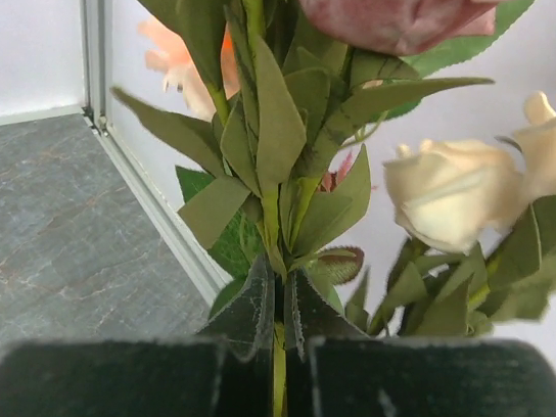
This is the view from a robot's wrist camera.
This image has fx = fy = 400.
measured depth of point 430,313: 0.14 meters
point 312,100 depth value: 0.10 meters
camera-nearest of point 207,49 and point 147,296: Point 207,49
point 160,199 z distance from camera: 0.53 meters
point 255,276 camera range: 0.12 meters
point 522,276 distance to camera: 0.12 meters
